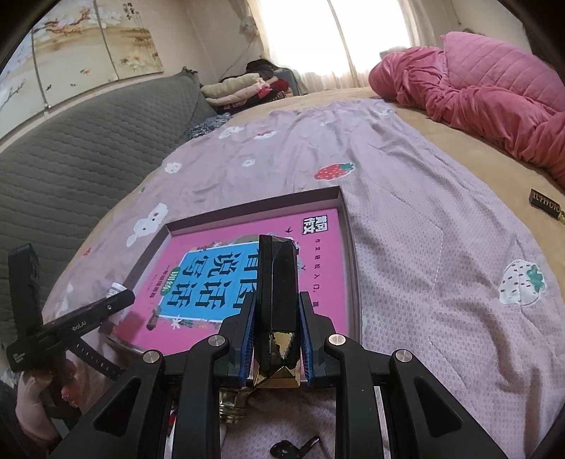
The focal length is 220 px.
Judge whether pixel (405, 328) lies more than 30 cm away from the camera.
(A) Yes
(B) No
(B) No
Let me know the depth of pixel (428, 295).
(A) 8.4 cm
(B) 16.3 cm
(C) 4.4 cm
(B) 16.3 cm
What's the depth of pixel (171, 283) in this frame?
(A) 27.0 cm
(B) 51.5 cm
(A) 27.0 cm
